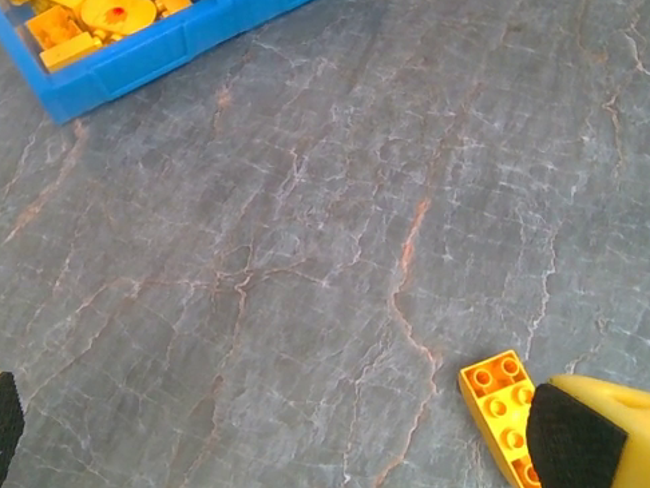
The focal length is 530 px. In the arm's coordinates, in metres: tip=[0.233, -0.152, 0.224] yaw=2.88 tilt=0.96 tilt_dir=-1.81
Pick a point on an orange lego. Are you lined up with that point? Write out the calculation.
Orange lego: at (498, 389)
Where the gripper would land if it went straight down: (299, 464)
Error right in the image ~ 0.106 m
Error up in the image ~ 0.033 m
Image right, in the arm's axes = (cos(yaw), sin(yaw)) = (cos(2.88), sin(2.88)) = (-0.966, 0.259)
Image up, in the arm's axes = (-sin(yaw), cos(yaw)) = (-0.259, -0.966)
Move = error right * image right + error up * image up = 0.106 * (-0.966, 0.259) + 0.033 * (-0.259, -0.966) = (-0.111, -0.004) m
Target = tip + move = (0.233, -0.152) + (-0.111, -0.004) = (0.122, -0.156) m
Length of the move = sqrt((-0.111)**2 + (-0.004)**2) = 0.111 m
Lined up (within 0.02 m)? 0.111 >= 0.02, so no
